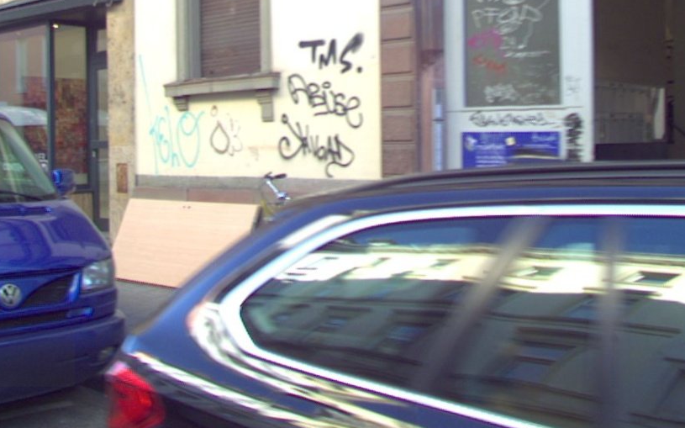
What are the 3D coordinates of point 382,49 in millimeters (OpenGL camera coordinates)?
(316, 1278, -6602)

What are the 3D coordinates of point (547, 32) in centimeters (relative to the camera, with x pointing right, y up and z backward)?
(199, 172, -807)

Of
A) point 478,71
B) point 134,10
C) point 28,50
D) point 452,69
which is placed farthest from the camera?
point 28,50

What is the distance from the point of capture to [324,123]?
23.5 ft

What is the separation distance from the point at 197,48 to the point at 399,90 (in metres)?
2.75

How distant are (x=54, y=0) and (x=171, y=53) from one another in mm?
2252

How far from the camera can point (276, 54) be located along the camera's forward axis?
24.5 ft

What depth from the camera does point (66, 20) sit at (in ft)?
33.1

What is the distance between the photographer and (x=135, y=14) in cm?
874

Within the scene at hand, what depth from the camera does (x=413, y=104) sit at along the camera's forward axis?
647 centimetres

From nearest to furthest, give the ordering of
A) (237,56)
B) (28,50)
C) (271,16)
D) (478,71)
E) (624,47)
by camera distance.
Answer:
(478,71) < (271,16) < (237,56) < (624,47) < (28,50)

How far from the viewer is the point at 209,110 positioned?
8.11 meters

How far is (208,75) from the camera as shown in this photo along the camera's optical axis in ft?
27.6

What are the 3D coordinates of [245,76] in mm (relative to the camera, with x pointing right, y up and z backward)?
(-933, 1302, -8023)

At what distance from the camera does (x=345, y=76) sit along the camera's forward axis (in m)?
6.96

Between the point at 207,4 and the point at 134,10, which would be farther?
the point at 134,10

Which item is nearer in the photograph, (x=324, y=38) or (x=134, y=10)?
(x=324, y=38)

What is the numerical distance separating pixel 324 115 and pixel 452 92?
1.19 m

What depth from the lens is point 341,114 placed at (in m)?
7.05

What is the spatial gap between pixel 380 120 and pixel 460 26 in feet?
3.20

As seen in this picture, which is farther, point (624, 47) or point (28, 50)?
point (28, 50)

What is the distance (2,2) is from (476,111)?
700cm

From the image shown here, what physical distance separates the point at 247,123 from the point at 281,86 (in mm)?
563
